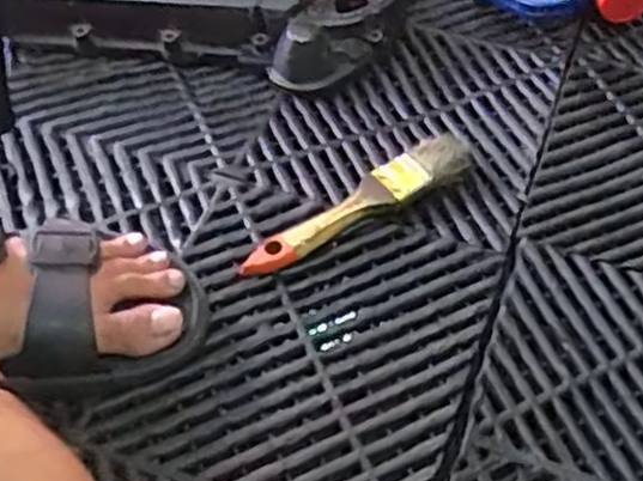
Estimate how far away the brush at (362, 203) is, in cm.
61.0
